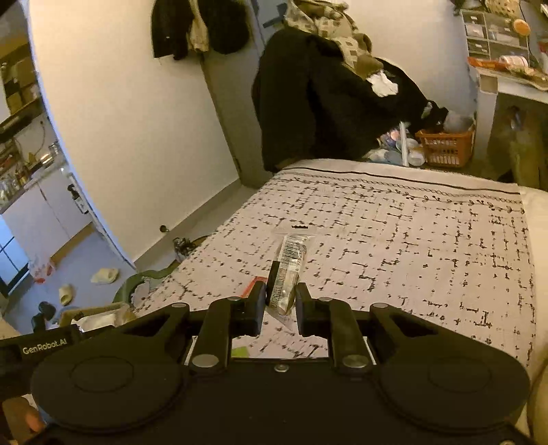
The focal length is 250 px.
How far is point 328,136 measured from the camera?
0.576 metres

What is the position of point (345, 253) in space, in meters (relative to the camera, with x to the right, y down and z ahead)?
(0.097, 0.042, 0.376)

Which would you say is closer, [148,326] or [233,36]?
[148,326]

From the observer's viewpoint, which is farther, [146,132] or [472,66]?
[146,132]

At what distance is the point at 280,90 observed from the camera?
1.842 ft

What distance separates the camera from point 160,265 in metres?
1.232

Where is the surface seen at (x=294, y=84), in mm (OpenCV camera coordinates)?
(30, -324, 523)

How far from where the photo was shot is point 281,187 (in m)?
0.572

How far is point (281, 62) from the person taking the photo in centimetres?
53.3

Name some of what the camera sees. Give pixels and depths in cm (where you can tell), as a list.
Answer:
- slim clear-wrapped snack bar (289, 267)
- patterned bedspread (411, 246): 34.1 cm
- orange basket (445, 147): 46.2 cm

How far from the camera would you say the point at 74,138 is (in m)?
0.836

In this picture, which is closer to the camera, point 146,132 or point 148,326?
point 148,326

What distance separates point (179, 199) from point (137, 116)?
1.744 feet

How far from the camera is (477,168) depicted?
51.2 cm

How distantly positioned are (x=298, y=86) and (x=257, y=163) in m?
1.022

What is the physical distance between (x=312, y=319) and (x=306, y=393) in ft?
0.142

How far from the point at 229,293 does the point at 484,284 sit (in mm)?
365

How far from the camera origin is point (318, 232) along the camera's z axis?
429 mm
